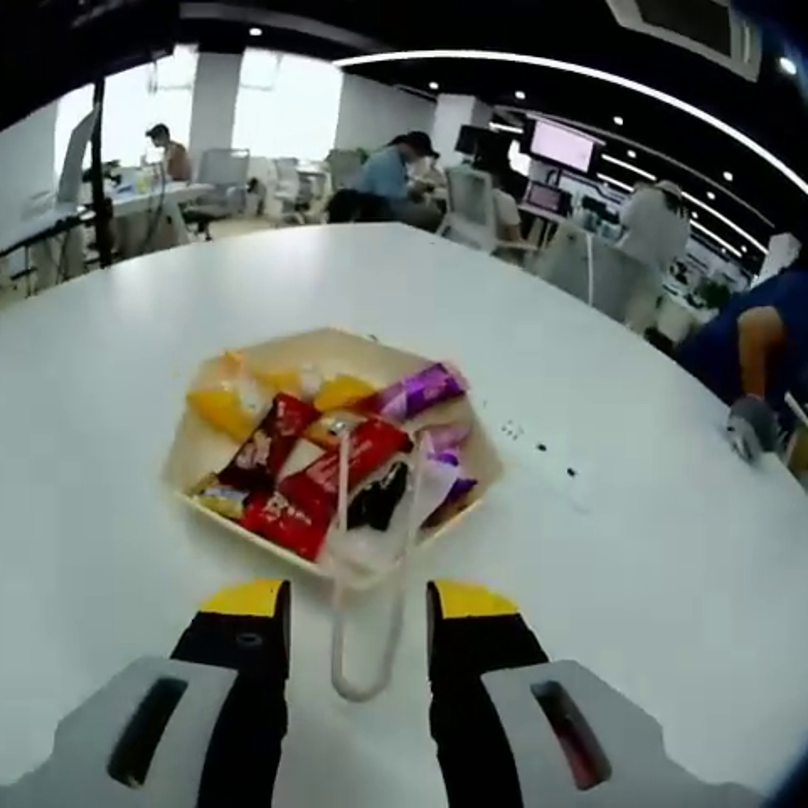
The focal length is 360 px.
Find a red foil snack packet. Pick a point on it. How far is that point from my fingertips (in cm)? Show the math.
Where the fingertips would meet: at (389, 562), depth: about 12.8 cm
Red foil snack packet: at (255, 470), depth: about 19.4 cm
Ahead = object depth - fingertip depth = 19.4 - 12.8 = 6.6 cm
Right of the fingertips: about -7.0 cm
Down from the fingertips: about -2.5 cm
Straight-line distance = sqrt(ahead^2 + right^2 + down^2) = sqrt(6.6^2 + (-7.0)^2 + (-2.5)^2) = 9.9 cm
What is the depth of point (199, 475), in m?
0.191
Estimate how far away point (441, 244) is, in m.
0.782
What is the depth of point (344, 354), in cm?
30.0
